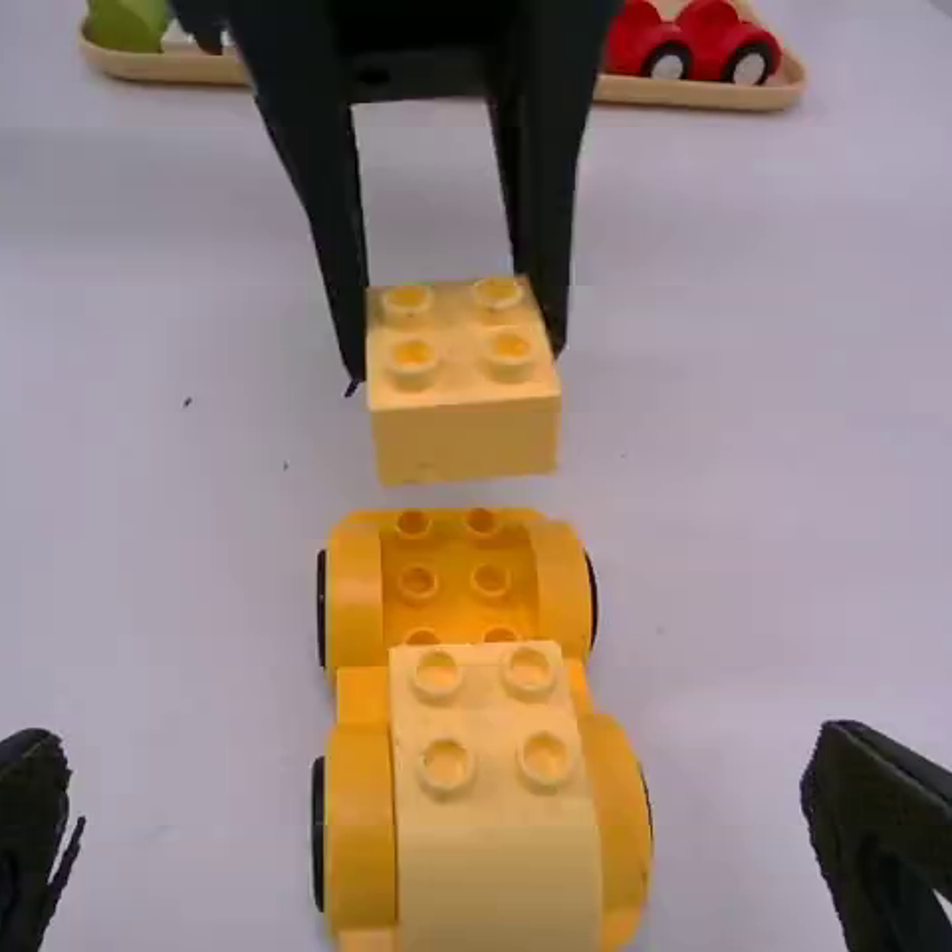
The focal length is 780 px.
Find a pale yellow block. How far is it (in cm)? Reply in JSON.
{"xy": [498, 841], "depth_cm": 12.1}
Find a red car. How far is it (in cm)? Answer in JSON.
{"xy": [709, 44], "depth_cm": 39.5}
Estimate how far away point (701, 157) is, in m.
0.368
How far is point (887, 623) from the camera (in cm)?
19.8
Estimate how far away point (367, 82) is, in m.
0.177
